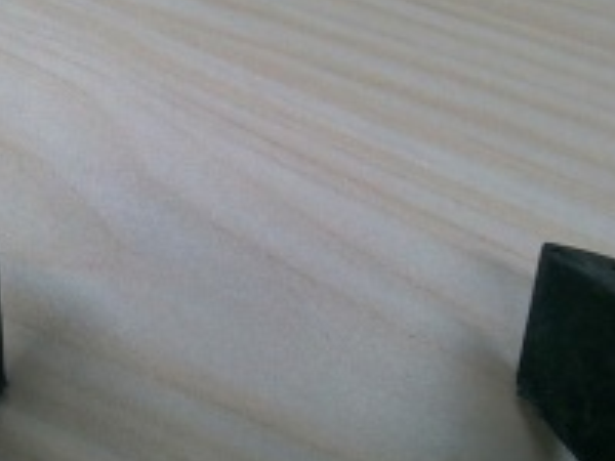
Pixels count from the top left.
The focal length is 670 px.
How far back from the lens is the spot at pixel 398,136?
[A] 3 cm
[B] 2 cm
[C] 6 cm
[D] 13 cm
D
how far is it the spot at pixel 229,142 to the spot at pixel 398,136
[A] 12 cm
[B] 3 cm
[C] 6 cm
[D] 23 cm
B
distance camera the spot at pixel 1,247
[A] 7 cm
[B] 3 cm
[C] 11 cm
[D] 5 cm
C
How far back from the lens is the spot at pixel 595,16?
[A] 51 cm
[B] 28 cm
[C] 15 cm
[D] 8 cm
C
